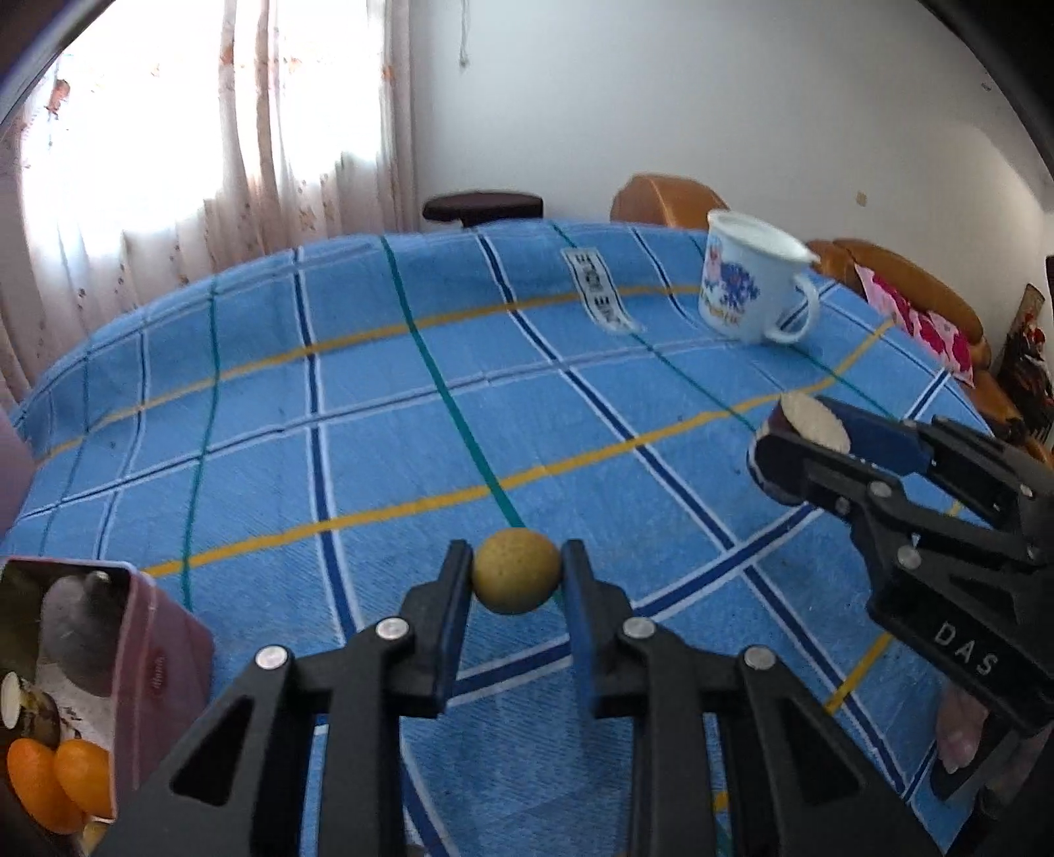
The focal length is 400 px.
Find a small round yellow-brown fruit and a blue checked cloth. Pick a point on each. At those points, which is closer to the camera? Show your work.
Small round yellow-brown fruit: at (518, 563), depth ~ 10.6 cm
Blue checked cloth: at (257, 438), depth ~ 19.8 cm
Comparison: 10.6 < 19.8
Answer: small round yellow-brown fruit
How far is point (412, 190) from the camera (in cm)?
184.2
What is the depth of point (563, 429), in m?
0.208
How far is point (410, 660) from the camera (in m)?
0.072
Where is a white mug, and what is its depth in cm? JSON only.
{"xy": [755, 265], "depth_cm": 25.0}
